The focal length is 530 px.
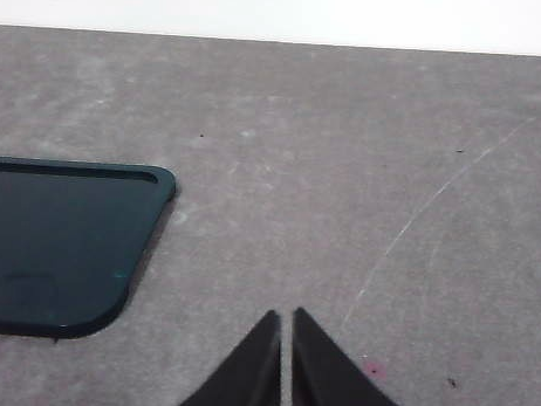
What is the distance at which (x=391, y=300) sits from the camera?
299mm

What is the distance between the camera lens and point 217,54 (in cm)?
64.9

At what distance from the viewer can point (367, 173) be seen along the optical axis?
0.417 metres

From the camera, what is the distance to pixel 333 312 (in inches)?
11.36

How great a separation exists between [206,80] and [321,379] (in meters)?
0.520

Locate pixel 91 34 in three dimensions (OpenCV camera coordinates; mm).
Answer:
(-232, -220, 695)

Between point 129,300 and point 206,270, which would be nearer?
point 129,300

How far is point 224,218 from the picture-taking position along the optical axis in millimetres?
361

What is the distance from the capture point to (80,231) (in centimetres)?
33.8

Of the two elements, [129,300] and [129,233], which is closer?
[129,300]

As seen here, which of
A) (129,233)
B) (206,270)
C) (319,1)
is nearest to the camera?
(206,270)

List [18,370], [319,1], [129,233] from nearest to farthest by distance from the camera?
[18,370] < [129,233] < [319,1]

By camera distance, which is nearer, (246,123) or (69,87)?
(246,123)

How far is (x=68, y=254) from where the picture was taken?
1.046ft

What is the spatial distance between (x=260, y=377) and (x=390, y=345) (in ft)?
0.644

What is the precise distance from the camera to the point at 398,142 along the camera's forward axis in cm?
46.6

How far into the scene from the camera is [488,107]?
53.8cm

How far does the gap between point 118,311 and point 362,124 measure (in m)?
0.297

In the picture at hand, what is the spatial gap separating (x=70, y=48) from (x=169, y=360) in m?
0.507

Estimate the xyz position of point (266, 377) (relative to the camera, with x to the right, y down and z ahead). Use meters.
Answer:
(-0.001, 0.030, 0.091)

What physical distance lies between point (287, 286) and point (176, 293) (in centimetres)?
6.3

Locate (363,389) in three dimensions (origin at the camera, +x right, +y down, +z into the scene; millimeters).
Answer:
(15, 30, 85)

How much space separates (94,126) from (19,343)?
9.82 inches
